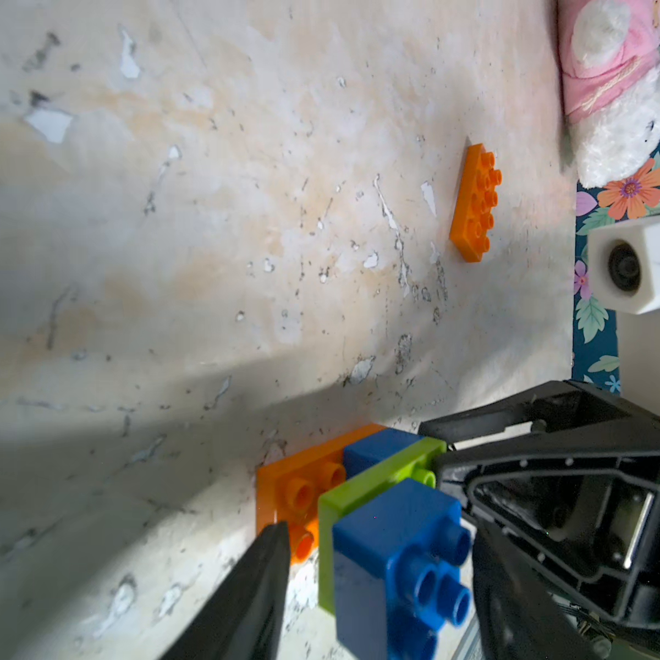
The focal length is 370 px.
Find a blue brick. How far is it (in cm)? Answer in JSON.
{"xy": [402, 542], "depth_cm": 8.4}
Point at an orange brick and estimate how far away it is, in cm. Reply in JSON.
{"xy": [472, 221], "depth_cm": 22.9}
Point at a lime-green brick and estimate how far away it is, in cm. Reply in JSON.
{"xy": [410, 463], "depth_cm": 12.2}
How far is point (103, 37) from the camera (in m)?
0.08
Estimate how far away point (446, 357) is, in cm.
23.2
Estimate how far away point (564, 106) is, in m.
0.46
